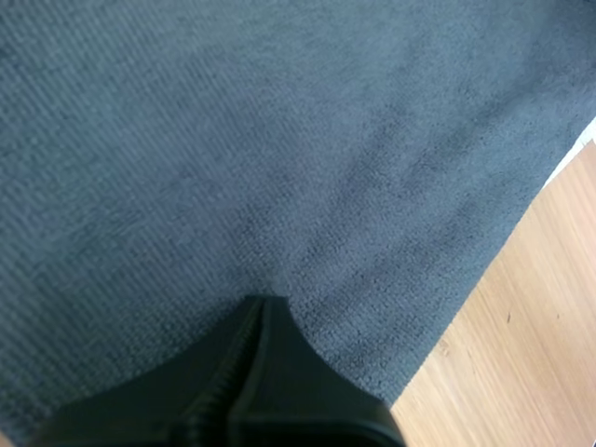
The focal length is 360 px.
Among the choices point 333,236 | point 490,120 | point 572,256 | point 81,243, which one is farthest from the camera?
point 572,256

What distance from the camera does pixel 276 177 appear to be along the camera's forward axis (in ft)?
0.43

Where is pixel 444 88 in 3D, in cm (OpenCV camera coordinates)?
(6.8, -6.5, 17.4)

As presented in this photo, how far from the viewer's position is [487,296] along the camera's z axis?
0.18 metres

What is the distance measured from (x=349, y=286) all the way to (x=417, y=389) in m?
0.06

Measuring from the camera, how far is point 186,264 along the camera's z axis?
116 mm

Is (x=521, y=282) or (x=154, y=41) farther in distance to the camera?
(x=521, y=282)

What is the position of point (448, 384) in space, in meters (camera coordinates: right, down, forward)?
(0.065, 0.073, 0.162)

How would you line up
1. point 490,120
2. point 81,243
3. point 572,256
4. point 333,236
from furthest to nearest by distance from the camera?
point 572,256 > point 490,120 > point 333,236 > point 81,243

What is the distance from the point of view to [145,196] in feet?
0.37

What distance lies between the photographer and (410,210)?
0.16 m

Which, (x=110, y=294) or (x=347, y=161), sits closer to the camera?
(x=110, y=294)

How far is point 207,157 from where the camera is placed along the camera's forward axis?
0.12 m

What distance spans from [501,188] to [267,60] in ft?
0.43

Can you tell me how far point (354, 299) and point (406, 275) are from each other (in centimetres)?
2.7

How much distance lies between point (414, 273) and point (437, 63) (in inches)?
3.99

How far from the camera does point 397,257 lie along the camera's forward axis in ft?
0.50

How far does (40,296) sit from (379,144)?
0.424ft

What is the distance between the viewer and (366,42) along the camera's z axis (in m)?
0.16

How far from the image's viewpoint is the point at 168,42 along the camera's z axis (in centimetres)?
11.9

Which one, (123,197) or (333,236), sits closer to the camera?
(123,197)

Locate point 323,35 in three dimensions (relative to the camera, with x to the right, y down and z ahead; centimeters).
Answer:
(0.8, -7.6, 14.6)
